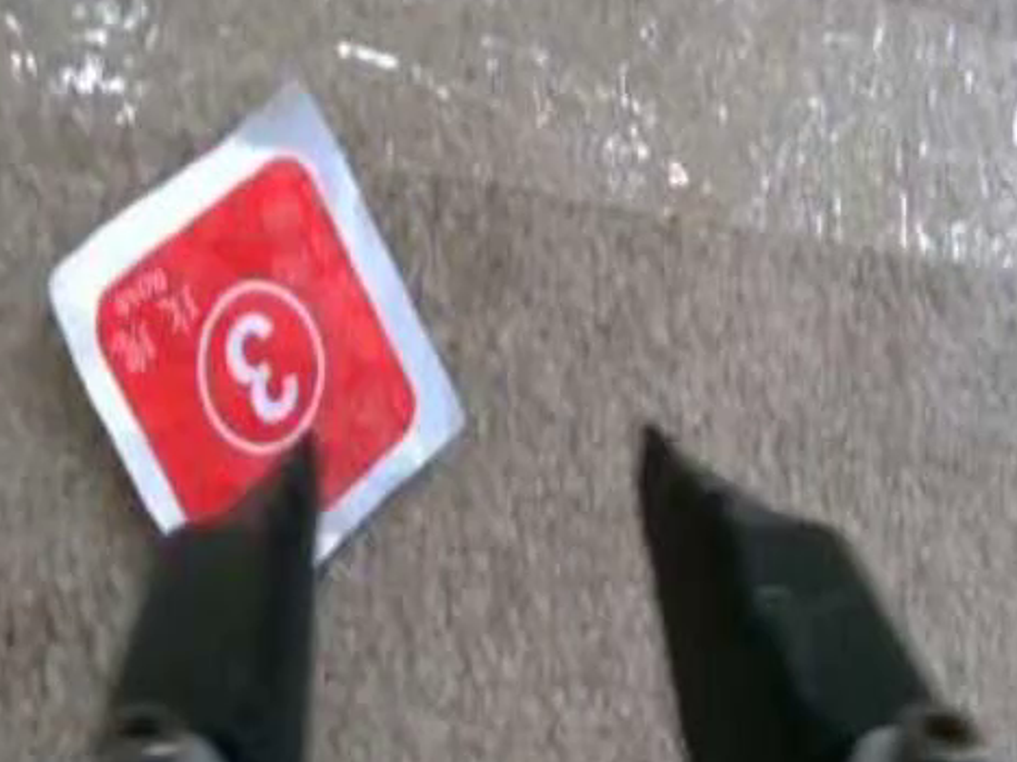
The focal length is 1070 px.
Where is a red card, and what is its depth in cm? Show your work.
Position in the image: (255, 342)
Endpoints: (106, 426), (400, 274)
Size in pixels = sqrt((400 - 106)^2 + (426 - 274)^2) = 331 px
Actual size ≈ 5.7 cm
Distance from the camera = focal length * actual size / size in pixels = 1070 * 5.7 / 331 = 18.4 cm
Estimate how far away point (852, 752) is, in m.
0.087
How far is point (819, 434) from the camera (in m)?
0.242
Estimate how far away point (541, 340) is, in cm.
21.1
